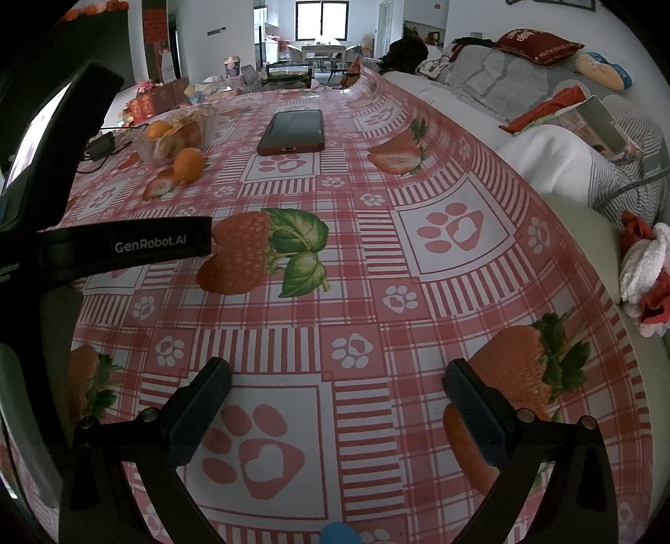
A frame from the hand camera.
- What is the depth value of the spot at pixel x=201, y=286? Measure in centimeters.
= 14.1
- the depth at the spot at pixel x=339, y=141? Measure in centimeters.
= 27.2
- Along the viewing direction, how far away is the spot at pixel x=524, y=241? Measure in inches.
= 4.6
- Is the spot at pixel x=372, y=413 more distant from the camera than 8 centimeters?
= yes
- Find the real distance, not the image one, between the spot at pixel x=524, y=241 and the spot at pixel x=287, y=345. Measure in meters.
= 0.141
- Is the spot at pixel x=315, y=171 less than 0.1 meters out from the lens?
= no
